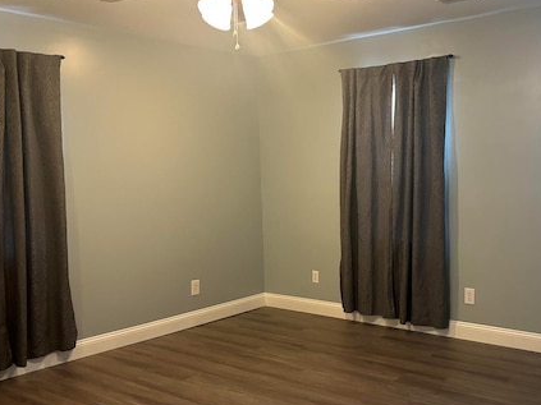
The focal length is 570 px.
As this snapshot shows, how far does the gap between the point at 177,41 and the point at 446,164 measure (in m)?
2.42

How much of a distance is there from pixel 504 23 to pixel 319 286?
2704 mm

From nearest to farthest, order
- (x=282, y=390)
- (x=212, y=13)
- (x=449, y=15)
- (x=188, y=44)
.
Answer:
(x=212, y=13) → (x=282, y=390) → (x=449, y=15) → (x=188, y=44)

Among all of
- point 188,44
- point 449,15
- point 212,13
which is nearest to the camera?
point 212,13

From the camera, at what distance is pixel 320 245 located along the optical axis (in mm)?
5303

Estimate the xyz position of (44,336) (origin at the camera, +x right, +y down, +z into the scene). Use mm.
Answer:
(-1559, 930, 3974)

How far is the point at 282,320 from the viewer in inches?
204

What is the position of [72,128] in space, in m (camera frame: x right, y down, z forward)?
(-1.41, -0.52, 4.20)

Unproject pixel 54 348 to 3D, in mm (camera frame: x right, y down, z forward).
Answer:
(-1524, 1033, 4060)

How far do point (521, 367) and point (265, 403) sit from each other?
1.78 meters

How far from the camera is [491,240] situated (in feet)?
13.9

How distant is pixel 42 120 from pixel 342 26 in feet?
7.43

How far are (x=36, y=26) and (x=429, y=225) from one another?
124 inches

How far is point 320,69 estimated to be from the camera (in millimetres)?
5180

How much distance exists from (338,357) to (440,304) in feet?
3.14

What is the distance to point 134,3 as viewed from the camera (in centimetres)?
374

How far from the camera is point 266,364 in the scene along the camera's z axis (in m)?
3.99

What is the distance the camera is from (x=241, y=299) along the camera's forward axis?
216 inches

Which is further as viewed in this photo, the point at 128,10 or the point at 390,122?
the point at 390,122

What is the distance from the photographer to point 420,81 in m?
4.46

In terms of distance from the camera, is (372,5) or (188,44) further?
(188,44)

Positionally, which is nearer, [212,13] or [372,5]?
[212,13]

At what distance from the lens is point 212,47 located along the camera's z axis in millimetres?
5163
